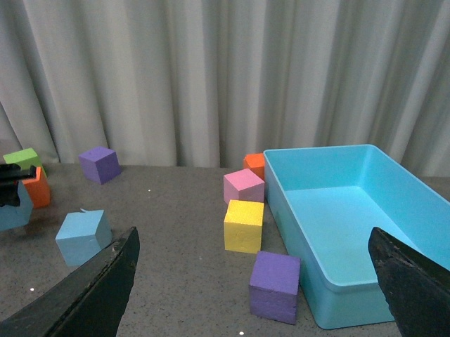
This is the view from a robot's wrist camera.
Input: Looking at this picture, how long is the yellow cube located at 242,224 (centimetres)? Round it. Leave out the unit.
Output: 8
Input: Planning a pinch grasp on the purple cube located at 275,275: how wide is it (centimetres)? Round it. Leave out the unit.
Output: 6
Input: how wide would u say the yellow cube located at 242,224 is
Use centimetres. Round it. Leave out the unit.
Output: 6
